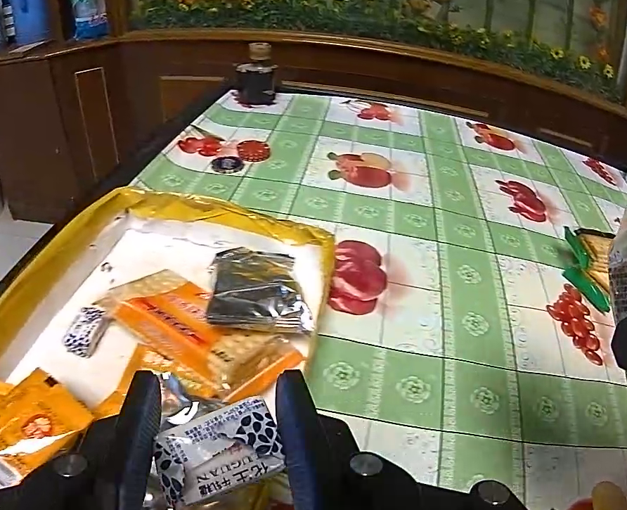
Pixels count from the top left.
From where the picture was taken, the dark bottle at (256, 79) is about 61 cm away.
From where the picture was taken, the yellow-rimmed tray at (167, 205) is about 34 cm away.
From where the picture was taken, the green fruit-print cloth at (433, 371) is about 28 cm away.
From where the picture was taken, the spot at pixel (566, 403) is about 27 cm away.
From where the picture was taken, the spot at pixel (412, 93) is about 127 cm away.
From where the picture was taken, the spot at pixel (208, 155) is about 48 cm away.
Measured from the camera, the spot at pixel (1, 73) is 114 cm away.
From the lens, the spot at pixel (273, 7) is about 121 cm away.
